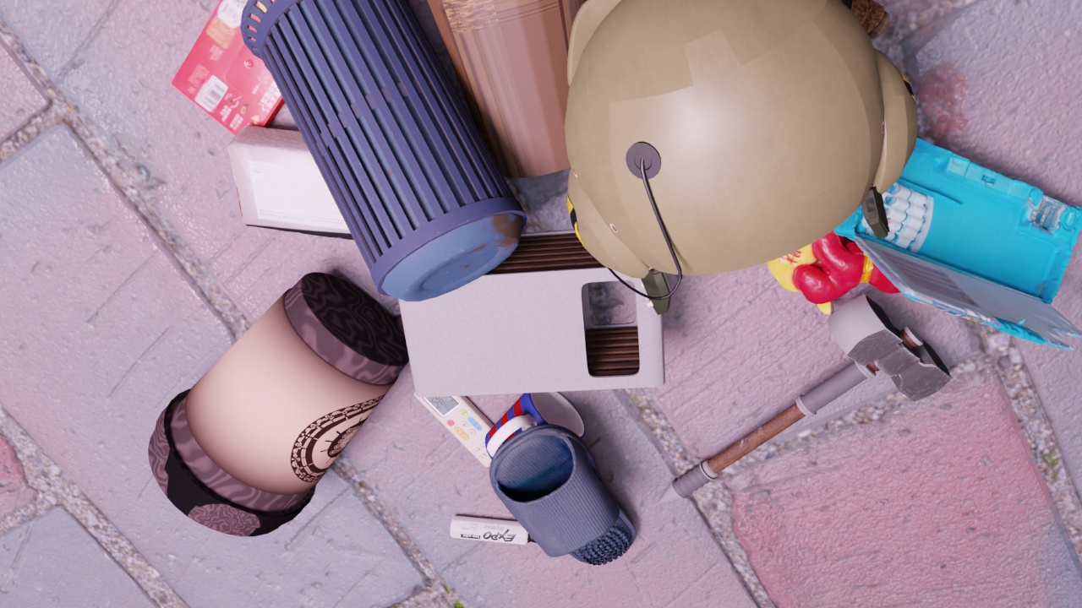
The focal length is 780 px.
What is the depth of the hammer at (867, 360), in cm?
78.4
